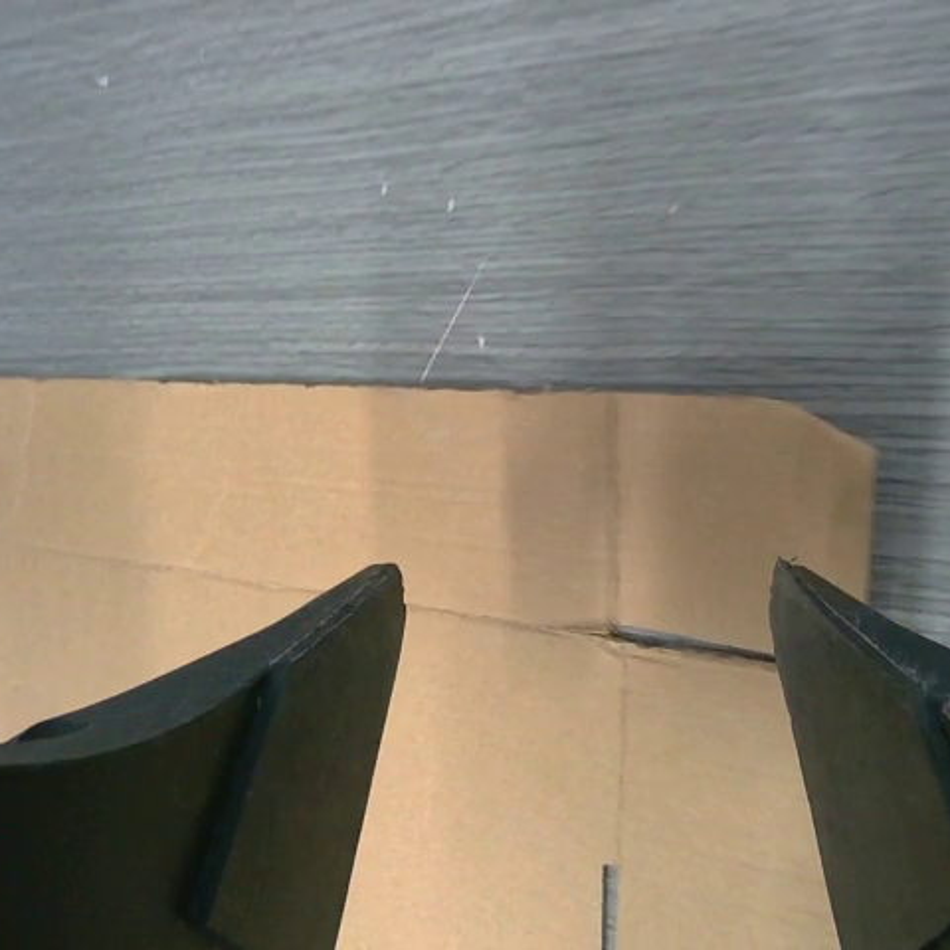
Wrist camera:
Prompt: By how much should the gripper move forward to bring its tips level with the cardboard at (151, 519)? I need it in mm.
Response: roughly 67 mm

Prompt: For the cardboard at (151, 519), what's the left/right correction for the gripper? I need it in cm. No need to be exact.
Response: 14 cm left

